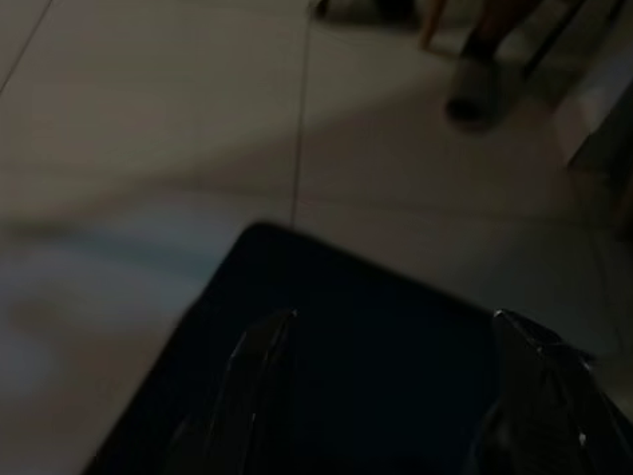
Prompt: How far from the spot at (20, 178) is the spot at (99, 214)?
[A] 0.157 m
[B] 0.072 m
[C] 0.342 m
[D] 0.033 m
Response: A

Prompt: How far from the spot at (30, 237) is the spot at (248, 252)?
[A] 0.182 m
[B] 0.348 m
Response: B

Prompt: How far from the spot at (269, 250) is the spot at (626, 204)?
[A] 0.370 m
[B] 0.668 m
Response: B

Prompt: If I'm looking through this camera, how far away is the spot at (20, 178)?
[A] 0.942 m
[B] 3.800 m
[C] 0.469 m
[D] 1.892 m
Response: A

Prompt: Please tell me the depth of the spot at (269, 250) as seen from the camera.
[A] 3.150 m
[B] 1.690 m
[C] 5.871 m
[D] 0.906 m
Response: D

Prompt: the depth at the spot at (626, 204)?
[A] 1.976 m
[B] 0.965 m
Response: B

